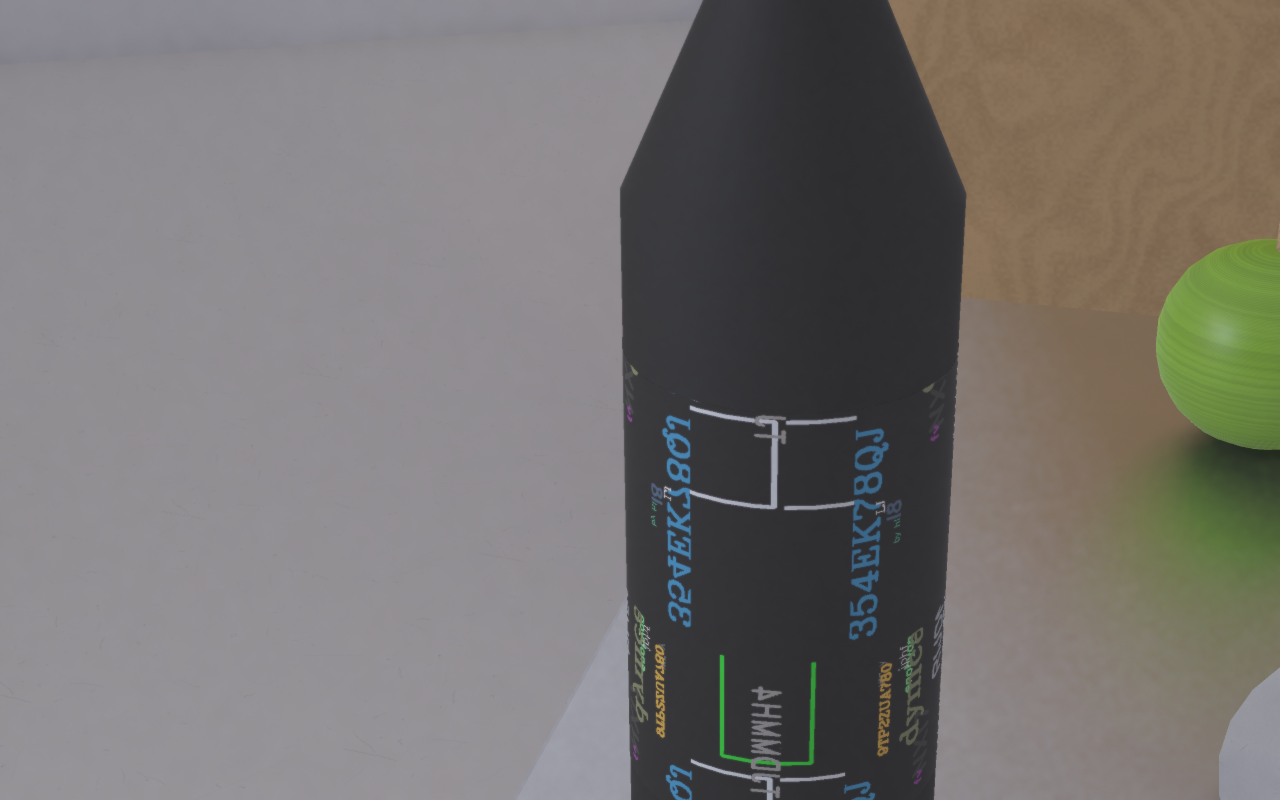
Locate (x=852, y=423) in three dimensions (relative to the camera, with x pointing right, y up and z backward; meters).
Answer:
(0.045, -0.005, -0.474)

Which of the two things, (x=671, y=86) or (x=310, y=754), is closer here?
(x=671, y=86)

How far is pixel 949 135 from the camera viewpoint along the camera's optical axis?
1.144m

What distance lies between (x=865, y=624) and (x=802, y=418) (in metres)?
0.055

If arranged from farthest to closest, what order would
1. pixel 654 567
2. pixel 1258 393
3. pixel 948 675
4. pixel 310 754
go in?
pixel 310 754, pixel 1258 393, pixel 948 675, pixel 654 567

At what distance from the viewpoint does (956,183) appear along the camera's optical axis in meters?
0.479

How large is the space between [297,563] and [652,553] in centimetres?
191.7

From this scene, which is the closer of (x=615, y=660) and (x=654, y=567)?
(x=654, y=567)

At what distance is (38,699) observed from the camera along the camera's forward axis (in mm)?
2151

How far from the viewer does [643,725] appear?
53.1 cm

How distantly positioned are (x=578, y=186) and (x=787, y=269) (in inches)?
116.88

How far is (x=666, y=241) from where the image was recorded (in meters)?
0.467

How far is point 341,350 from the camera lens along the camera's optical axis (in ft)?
9.430

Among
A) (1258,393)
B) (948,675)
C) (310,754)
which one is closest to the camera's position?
(948,675)

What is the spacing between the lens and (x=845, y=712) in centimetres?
50.6

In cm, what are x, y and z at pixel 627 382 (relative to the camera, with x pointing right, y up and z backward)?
(-0.3, 0.4, -49.9)

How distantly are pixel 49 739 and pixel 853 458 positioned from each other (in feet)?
5.733

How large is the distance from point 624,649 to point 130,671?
5.303 ft

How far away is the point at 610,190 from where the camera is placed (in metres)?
3.390

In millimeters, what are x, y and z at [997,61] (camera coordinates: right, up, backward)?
(180, 170, -1120)

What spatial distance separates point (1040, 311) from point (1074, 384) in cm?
6.8

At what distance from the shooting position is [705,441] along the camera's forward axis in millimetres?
480
